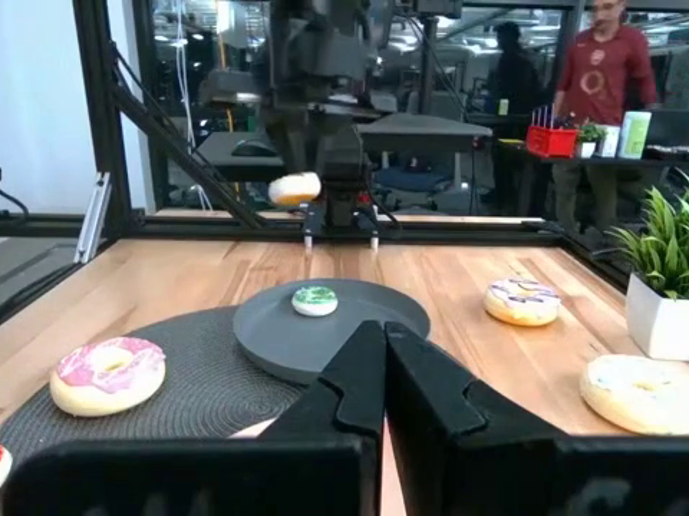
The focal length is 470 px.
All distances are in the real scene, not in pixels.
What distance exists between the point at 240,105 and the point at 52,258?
1.726ft

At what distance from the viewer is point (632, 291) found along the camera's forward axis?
470 millimetres

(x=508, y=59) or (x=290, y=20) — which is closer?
(x=290, y=20)

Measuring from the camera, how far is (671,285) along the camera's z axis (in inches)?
16.71

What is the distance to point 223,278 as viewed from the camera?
23.98 inches

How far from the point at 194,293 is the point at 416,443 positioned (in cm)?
52.5

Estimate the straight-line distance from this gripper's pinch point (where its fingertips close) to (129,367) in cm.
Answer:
31.8

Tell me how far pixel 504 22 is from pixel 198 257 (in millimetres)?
3519

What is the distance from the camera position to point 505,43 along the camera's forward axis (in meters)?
3.461

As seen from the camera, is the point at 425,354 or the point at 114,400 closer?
the point at 425,354

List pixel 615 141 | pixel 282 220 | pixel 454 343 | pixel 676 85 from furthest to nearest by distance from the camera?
pixel 676 85
pixel 615 141
pixel 282 220
pixel 454 343

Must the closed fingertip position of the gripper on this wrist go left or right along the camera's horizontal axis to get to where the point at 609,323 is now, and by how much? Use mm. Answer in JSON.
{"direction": "right", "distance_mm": 289}

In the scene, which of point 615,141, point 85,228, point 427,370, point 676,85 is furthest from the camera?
point 676,85

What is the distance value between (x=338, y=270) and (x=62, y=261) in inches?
15.89

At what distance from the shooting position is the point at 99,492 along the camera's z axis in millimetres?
36

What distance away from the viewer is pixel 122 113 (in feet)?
2.221

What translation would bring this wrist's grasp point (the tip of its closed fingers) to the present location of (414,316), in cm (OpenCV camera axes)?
(6.3, 4.2, 38.3)

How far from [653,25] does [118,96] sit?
13.199 feet

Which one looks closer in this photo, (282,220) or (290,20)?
(290,20)

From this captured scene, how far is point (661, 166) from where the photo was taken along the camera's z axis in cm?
239.8

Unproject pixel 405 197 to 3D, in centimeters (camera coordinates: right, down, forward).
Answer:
(39.4, -39.5, 304.1)

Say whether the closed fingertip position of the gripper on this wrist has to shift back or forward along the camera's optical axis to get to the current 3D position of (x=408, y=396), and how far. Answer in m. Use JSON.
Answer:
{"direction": "back", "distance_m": 0.031}

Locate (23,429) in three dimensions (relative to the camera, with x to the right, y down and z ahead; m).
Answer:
(-0.235, 0.125, 0.336)

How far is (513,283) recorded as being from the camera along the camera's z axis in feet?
1.834

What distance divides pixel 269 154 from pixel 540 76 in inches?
119.72

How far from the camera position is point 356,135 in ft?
2.247

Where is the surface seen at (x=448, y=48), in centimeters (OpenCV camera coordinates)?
(77.1, -156.1, 346.7)
